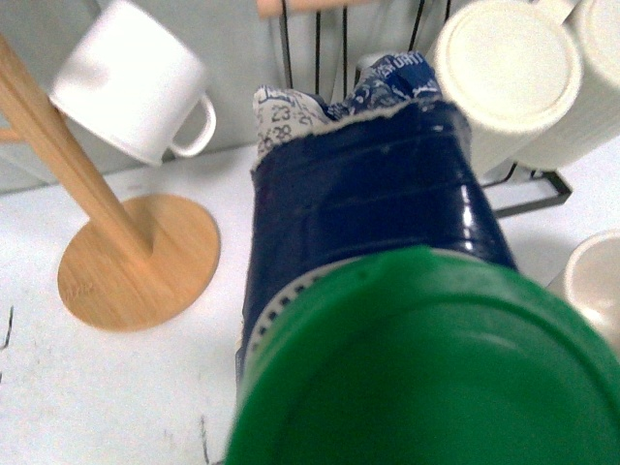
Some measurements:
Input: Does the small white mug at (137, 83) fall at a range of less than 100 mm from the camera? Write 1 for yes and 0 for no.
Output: 0
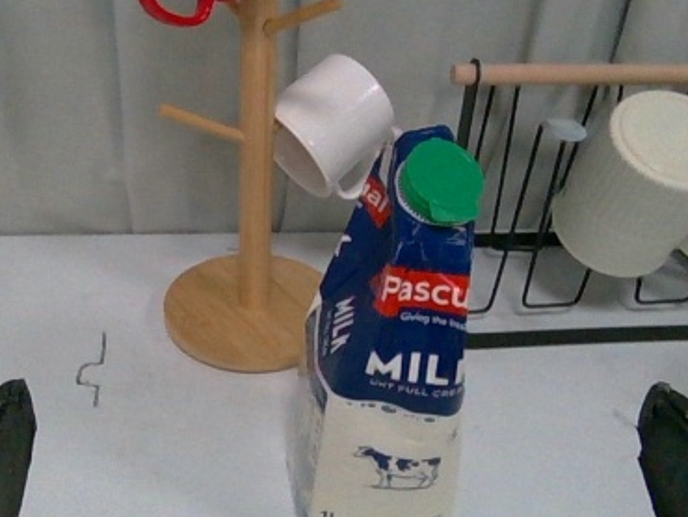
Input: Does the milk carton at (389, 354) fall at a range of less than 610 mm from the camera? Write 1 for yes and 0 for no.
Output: 1
